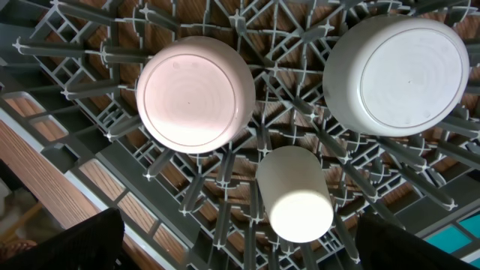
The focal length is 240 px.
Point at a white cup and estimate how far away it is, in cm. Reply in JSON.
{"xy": [292, 184], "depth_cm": 21.6}
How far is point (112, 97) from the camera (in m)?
0.295
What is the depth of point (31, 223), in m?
1.173
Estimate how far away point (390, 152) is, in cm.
27.7
